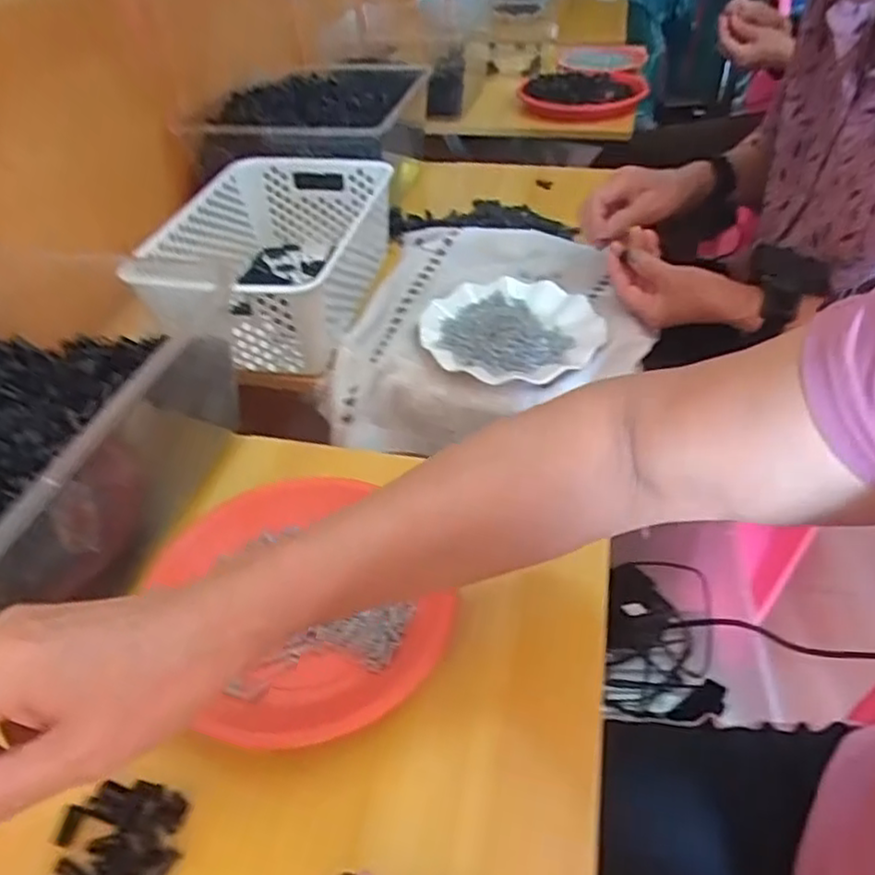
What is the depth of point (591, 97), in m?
1.35
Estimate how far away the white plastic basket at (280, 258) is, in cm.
77.0
